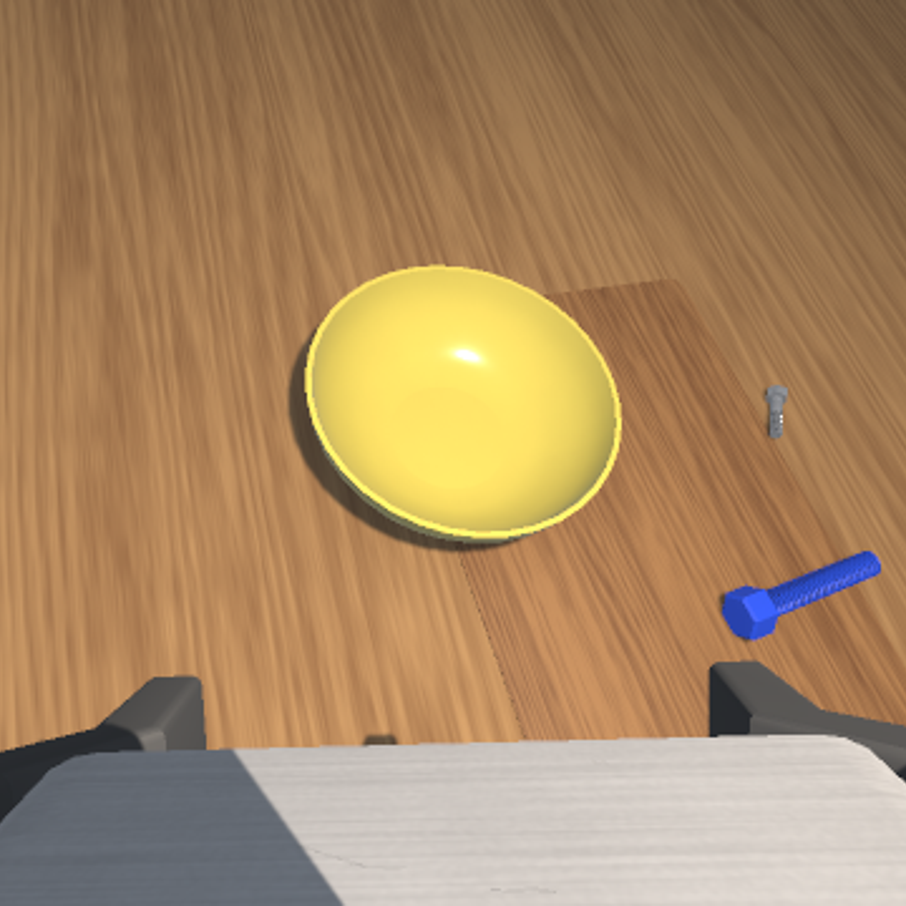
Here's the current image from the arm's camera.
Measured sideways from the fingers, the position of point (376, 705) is 35 millimetres left.
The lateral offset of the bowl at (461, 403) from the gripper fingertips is 9 millimetres right.
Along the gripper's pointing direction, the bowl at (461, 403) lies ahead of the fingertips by 361 millimetres.
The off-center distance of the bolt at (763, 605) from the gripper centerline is 172 millimetres right.
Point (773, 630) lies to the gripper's right.
